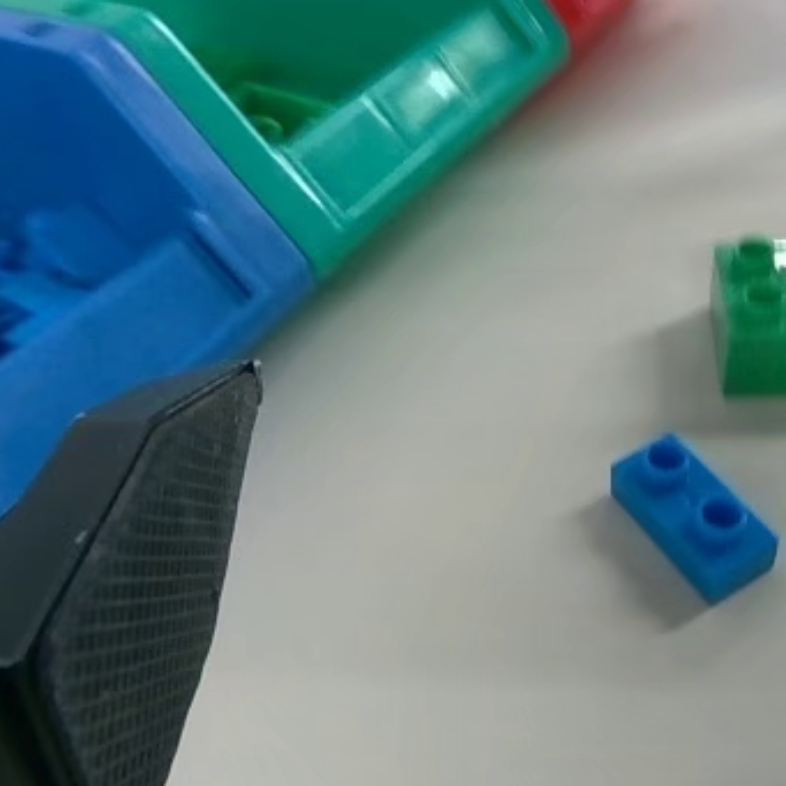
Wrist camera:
- Horizontal centring check: should the blue block seen at (701, 524) move left or right, with the camera held still?
- left
- Suppose the fingers open to 0.029m. Is the blue block seen at (701, 524) narrow enough to slip between them?
- yes
